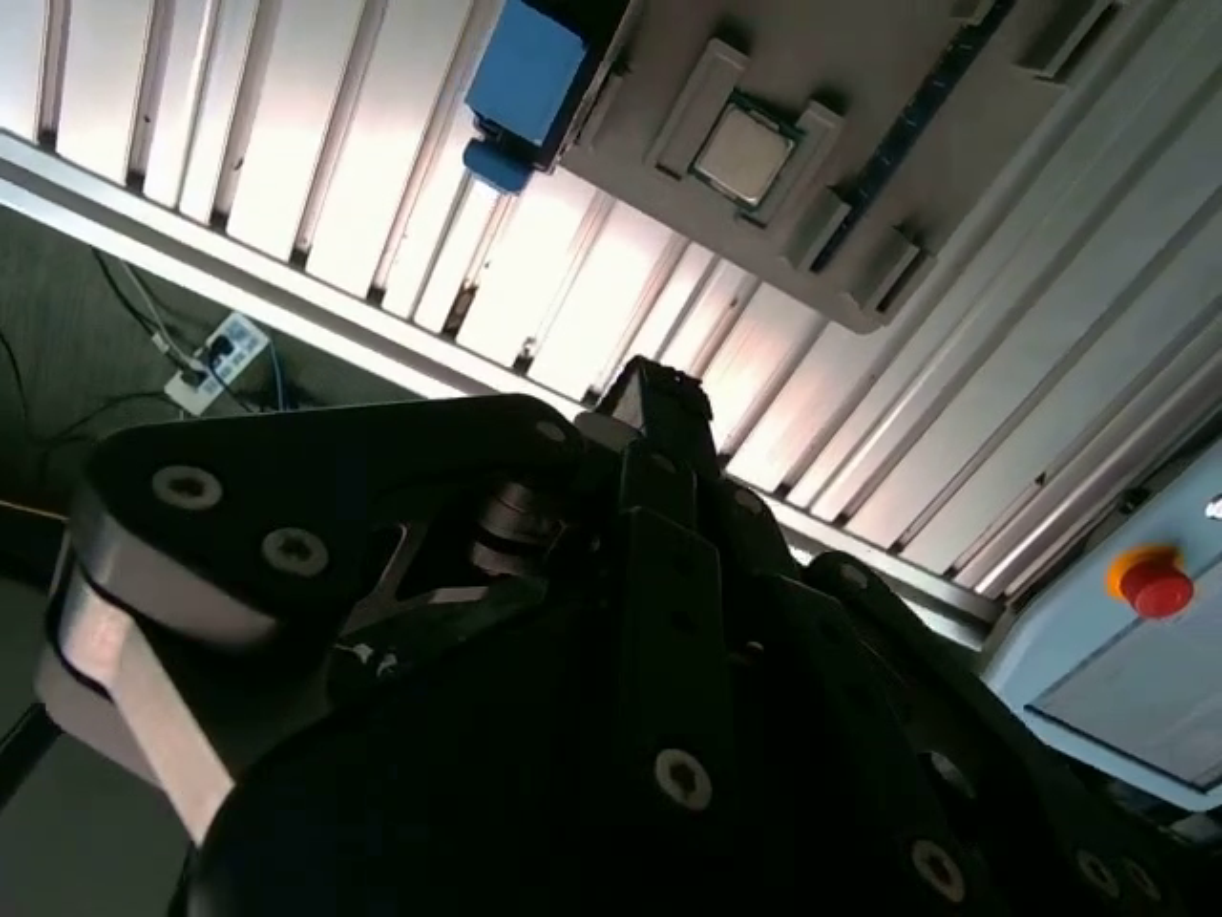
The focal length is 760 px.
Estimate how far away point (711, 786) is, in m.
0.066
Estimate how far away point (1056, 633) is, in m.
0.416
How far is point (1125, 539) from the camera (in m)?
0.383
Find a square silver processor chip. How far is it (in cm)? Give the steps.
Position in the image: (745, 153)
Edge pixels: (711, 136), (776, 175)
Apparent size = sqrt((776 - 711)^2 + (175 - 136)^2) = 76 px
Real size ≈ 3.2 cm
Distance from the camera = focal length * real size / apparent size = 760 * 3.2 / 76 = 32.0 cm
